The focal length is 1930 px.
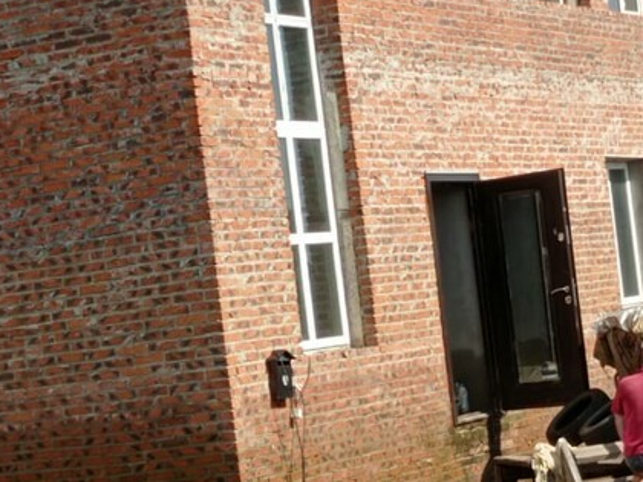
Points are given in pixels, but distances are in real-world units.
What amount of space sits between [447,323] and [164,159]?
15.4ft

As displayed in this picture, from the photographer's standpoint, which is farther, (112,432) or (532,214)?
(532,214)

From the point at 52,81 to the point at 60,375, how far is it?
2.18 m

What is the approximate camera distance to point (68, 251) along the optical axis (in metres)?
14.4

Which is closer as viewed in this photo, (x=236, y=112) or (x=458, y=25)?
(x=236, y=112)

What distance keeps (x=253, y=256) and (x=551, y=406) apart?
4533mm

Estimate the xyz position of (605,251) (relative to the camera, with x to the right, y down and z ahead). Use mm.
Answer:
(2924, 109, 19737)

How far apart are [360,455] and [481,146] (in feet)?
12.3

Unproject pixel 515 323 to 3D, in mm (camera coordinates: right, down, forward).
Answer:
(1802, 769, 17859)

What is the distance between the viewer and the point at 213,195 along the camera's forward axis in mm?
14011

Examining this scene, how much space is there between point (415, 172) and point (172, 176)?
3.28 m

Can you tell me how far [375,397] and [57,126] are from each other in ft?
11.4

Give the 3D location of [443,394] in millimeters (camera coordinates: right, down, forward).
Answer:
(1060, 1335, 16733)

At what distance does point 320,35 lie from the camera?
16.0 metres

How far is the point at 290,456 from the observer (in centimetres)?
1449

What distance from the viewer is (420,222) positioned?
1671 cm

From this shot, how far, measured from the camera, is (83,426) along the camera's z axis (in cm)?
1435

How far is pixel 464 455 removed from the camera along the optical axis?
17.0 m

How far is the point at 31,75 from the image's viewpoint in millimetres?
14484

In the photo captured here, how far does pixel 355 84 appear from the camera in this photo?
634 inches

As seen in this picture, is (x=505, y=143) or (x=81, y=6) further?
(x=505, y=143)
